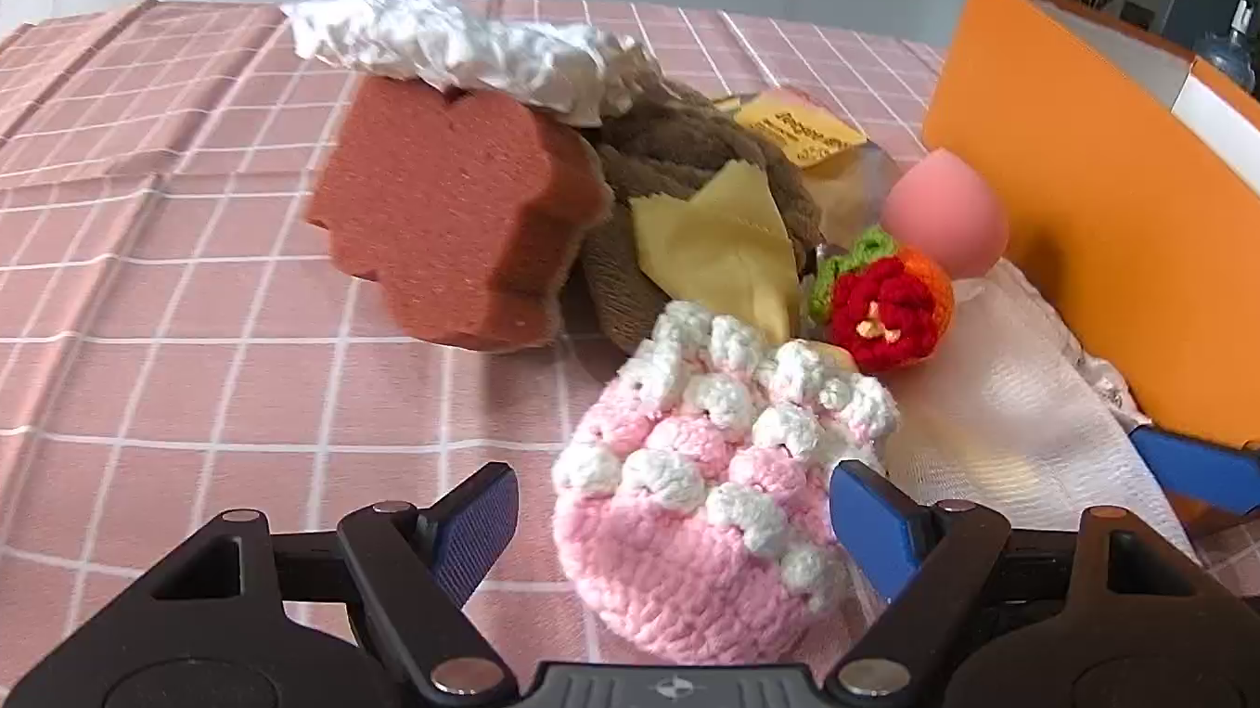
A vertical line starts at the photo's centre and slides sideways. To cross the pink egg-shaped sponge before reaching a side edge, which way should it slide, left or right?
right
To move the pink egg-shaped sponge off the picture by the shortest route, should it be slid right or left?
right
If the column index for the reddish-brown sponge block at (x=466, y=202) were accidentally copied from the red flower at (x=883, y=307), would it be too small or too large, with columns numbered left to right?
too large
Printed on a clear overhead transparency and flipped over, which side of the red flower at (x=883, y=307) would the reddish-brown sponge block at (x=466, y=202) show up on, left or right?
right
At the same range, which of the red flower at (x=883, y=307) or the reddish-brown sponge block at (x=466, y=202) would return more points to a depth camera?
the reddish-brown sponge block
